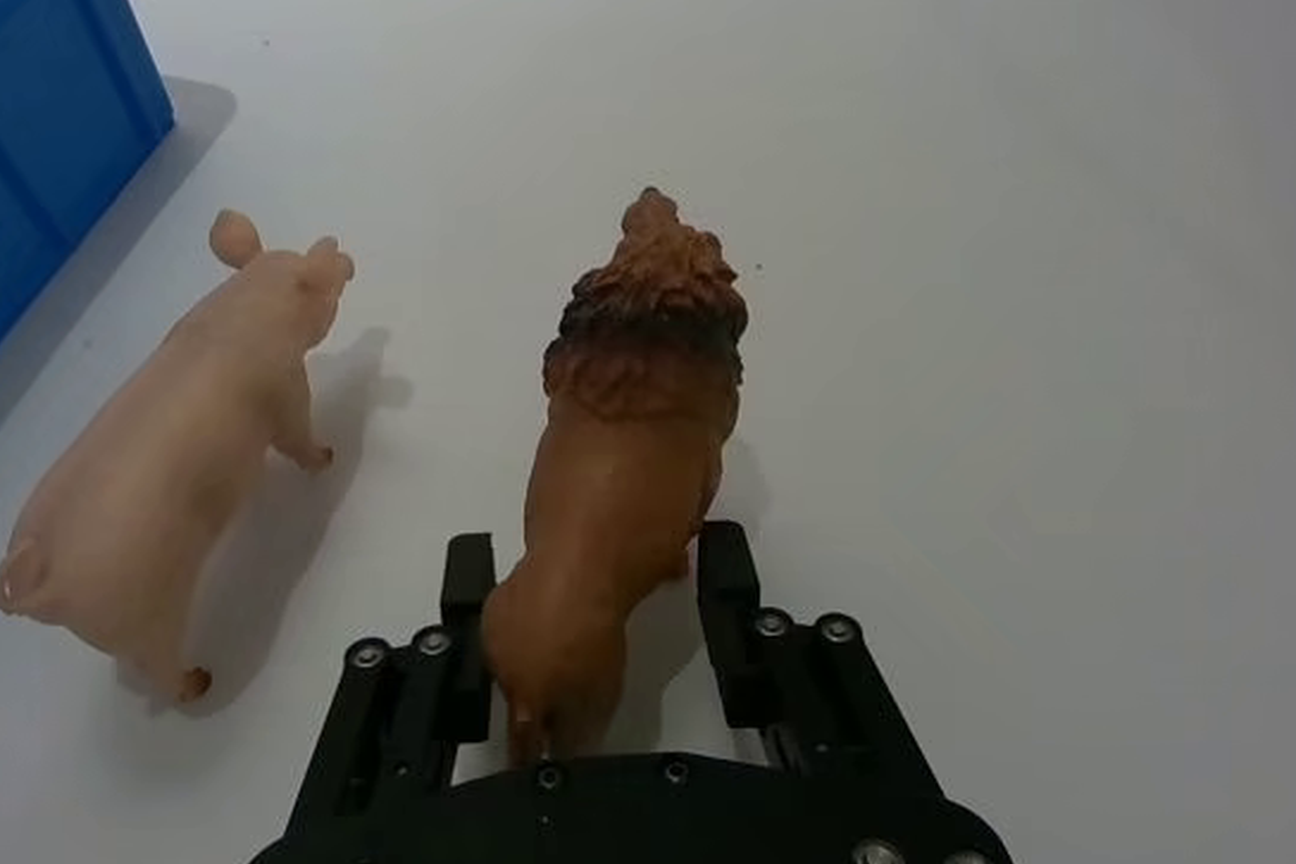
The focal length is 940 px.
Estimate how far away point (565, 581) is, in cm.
14.5
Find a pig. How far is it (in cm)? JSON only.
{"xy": [115, 534], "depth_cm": 14.6}
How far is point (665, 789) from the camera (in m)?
0.108
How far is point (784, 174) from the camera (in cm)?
26.5
